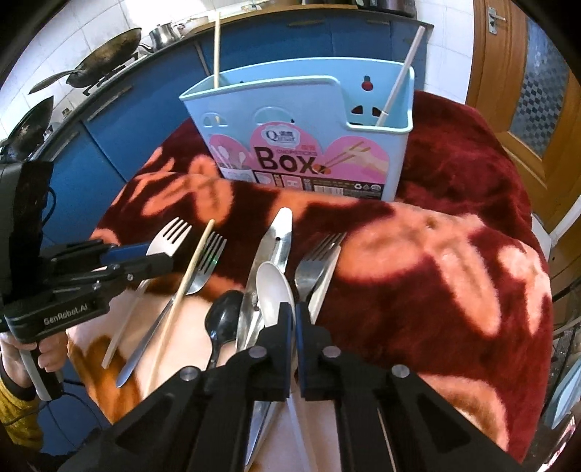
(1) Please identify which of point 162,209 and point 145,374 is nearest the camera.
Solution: It looks like point 145,374 is nearer.
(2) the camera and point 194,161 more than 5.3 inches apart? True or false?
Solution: true
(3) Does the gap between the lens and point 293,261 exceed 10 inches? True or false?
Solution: false
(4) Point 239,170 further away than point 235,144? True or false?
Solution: true
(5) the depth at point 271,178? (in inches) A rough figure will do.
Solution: It's about 8 inches away.
